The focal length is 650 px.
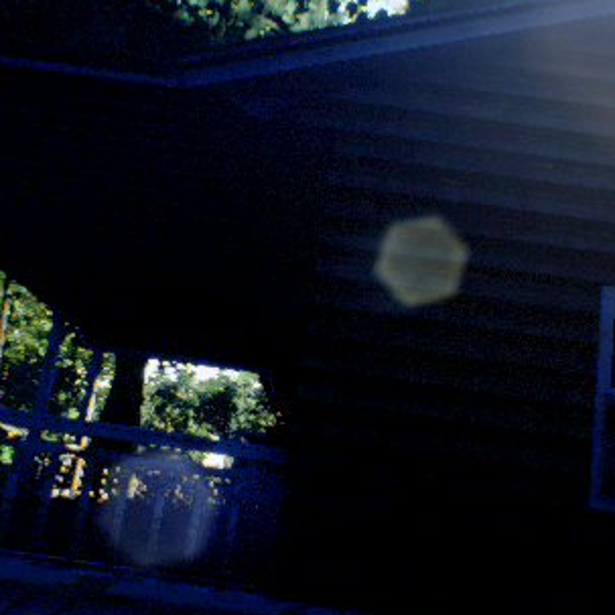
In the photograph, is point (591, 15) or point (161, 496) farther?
point (591, 15)

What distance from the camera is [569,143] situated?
16.7ft

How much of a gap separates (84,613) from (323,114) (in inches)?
157

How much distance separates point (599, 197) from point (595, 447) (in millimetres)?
1872

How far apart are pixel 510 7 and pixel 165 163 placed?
121 inches

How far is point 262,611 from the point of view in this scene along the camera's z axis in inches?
158

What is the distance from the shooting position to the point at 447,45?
4.73m

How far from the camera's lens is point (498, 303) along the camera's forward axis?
473cm

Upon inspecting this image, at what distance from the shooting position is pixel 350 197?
16.2 ft

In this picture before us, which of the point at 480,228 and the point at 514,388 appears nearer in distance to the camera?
the point at 514,388

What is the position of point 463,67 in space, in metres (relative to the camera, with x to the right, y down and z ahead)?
(1.22, -1.85, 5.25)

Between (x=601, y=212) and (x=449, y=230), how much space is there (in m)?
1.16

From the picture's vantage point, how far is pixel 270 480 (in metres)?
4.42

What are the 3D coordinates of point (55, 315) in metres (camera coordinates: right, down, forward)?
(-4.78, 0.18, 12.39)

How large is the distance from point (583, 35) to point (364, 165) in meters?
1.96

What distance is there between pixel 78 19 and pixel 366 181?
21572 millimetres

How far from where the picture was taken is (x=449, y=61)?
5.14 m

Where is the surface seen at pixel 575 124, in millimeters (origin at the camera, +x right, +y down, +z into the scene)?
(2055, -1383, 5125)

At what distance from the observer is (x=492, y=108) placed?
16.9ft

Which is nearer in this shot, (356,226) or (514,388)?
(514,388)

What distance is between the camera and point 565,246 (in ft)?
15.9
